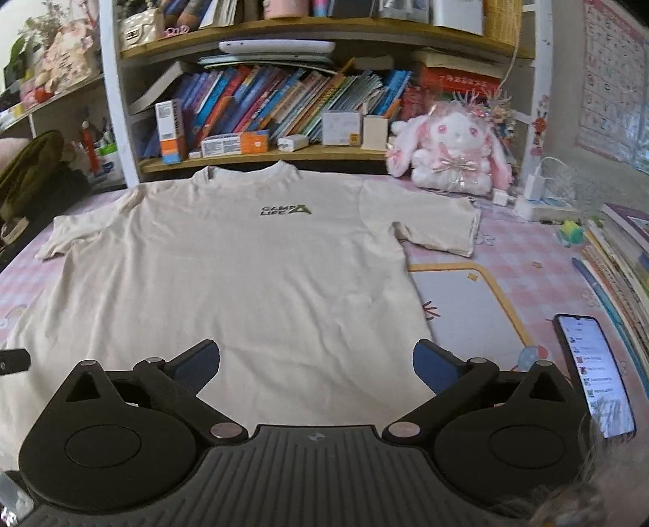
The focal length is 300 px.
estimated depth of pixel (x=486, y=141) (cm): 45
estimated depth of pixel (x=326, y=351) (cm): 25
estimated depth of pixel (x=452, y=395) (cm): 7
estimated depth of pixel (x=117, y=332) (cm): 26
